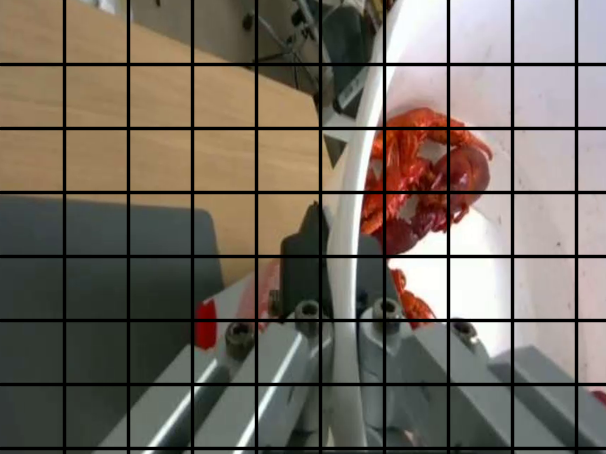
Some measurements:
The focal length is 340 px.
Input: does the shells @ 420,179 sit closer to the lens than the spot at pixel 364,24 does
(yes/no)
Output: yes
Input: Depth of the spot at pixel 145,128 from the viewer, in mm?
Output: 499
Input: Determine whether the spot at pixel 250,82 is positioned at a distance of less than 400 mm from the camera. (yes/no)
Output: no
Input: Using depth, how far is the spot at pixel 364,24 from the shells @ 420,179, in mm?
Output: 1650
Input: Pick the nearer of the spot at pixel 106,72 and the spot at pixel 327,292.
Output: spot at pixel 327,292
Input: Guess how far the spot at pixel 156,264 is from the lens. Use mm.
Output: 438
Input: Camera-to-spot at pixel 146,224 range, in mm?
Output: 447
